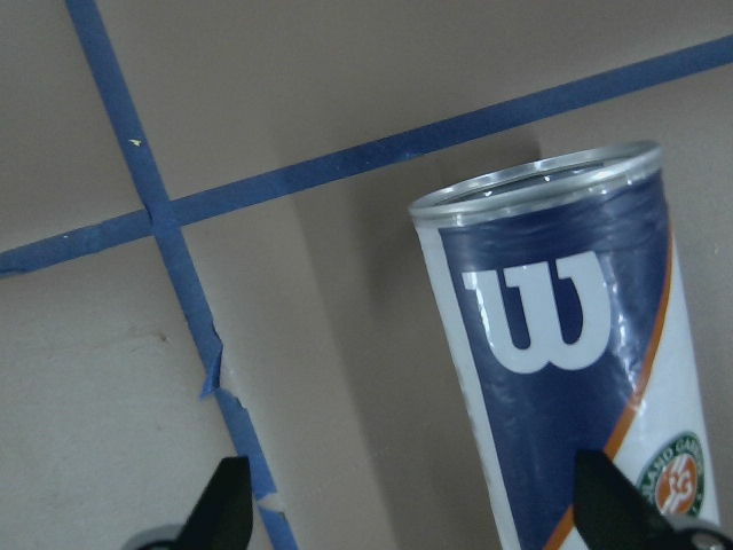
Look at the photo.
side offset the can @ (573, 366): right 4cm
